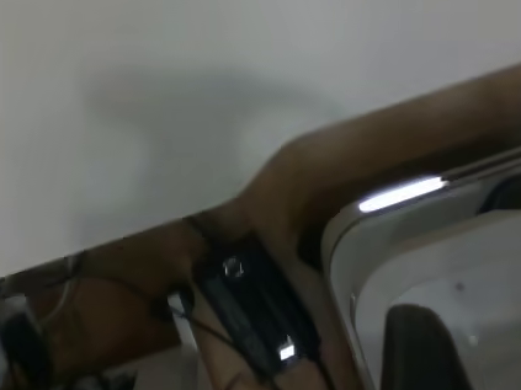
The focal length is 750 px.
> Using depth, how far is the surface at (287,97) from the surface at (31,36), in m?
The distance separating the surface at (287,97) and the surface at (31,36) is roughly 0.154 m.
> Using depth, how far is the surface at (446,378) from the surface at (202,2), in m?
The distance separating the surface at (446,378) and the surface at (202,2) is roughly 0.372 m.
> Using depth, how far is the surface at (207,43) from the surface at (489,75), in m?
The distance separating the surface at (207,43) and the surface at (489,75) is roughly 0.170 m.
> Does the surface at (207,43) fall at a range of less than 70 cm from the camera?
yes
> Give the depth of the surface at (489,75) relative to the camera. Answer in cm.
From the lens, the surface at (489,75) is about 45.7 cm away.
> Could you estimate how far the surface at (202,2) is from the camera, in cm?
Seen from the camera, the surface at (202,2) lies at a depth of 44.1 cm.
